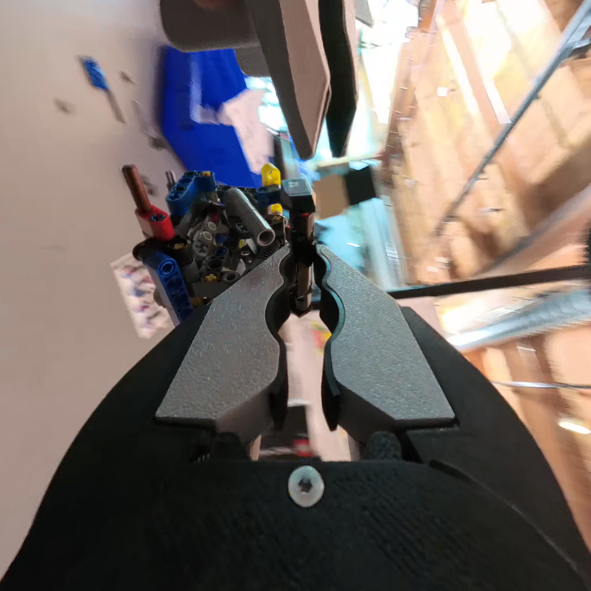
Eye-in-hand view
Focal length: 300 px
Between the spot at pixel column 571, row 351 and the spot at pixel column 125, row 318, the one that comes first in depth is the spot at pixel column 125, row 318.
Looking at the spot at pixel column 223, row 220 and the spot at pixel column 60, row 269, the one further back is the spot at pixel column 60, row 269.
The depth of the spot at pixel column 13, row 11 is 203 millimetres.
The estimated depth of the spot at pixel column 581, row 495 from the camera is 3609 millimetres.
